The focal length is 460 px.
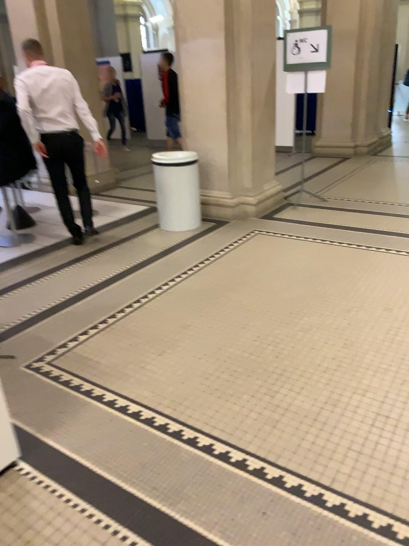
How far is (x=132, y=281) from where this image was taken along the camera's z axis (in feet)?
11.3

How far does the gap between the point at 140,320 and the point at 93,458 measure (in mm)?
1136

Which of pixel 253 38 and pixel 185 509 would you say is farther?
pixel 253 38

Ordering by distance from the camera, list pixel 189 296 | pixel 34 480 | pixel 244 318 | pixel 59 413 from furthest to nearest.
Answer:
pixel 189 296 → pixel 244 318 → pixel 59 413 → pixel 34 480

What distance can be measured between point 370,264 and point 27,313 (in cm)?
257

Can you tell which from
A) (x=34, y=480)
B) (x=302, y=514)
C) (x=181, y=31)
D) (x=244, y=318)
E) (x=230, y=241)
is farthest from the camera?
(x=181, y=31)

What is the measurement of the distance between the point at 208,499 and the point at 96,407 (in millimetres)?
751

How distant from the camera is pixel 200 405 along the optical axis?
7.00ft

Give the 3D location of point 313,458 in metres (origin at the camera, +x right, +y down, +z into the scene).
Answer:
(0.43, 0.74, 1.80)

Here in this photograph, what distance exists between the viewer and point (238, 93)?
452cm

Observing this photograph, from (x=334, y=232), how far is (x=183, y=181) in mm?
1529

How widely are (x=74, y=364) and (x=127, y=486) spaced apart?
92 cm

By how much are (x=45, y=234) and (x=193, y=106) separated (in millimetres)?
2007

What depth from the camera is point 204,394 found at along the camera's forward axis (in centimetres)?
220

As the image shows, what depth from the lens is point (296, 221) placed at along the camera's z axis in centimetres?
464

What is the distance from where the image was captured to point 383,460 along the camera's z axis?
5.82 feet

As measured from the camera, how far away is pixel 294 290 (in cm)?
321

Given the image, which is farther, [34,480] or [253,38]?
[253,38]

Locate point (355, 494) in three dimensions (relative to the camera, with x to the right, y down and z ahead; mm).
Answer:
(541, 803, 1638)

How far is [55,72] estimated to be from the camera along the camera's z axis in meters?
3.85

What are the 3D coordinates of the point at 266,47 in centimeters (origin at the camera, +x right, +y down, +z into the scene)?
(61, -223, 453)

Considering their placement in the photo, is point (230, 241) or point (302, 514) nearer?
point (302, 514)

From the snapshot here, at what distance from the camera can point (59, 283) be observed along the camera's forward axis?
11.5ft
